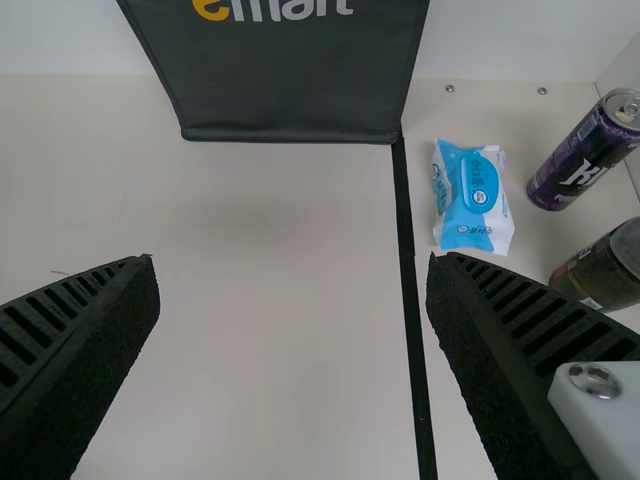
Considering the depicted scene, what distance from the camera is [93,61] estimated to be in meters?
0.572

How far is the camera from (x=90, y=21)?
1.693 feet

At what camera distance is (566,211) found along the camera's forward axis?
1.652 feet

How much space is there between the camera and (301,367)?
417 millimetres

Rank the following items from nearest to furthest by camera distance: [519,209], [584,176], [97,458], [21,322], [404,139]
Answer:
[21,322] → [97,458] → [584,176] → [519,209] → [404,139]

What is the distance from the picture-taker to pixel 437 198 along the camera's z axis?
0.498 metres

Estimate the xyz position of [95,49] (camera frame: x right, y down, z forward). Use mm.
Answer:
(-321, -271, 553)

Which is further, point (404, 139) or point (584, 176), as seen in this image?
point (404, 139)

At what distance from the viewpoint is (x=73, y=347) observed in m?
0.075

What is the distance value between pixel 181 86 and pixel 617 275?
0.498 metres

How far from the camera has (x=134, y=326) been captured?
9.7cm

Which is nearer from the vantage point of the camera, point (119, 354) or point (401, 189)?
point (119, 354)

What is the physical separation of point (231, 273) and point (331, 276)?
0.117 meters

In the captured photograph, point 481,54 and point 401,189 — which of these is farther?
point 481,54

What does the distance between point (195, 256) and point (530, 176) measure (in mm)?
449

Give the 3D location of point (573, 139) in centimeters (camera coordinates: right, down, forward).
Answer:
(27.2, -10.8, 41.8)

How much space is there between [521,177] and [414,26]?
257mm

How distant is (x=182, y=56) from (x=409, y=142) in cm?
30.6

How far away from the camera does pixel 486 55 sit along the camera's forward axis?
56.1 cm

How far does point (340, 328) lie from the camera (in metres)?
0.435

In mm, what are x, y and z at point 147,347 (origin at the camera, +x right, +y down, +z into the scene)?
(-187, 117, 422)

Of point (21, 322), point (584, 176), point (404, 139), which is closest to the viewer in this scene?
point (21, 322)

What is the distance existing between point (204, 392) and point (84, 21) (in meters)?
0.501
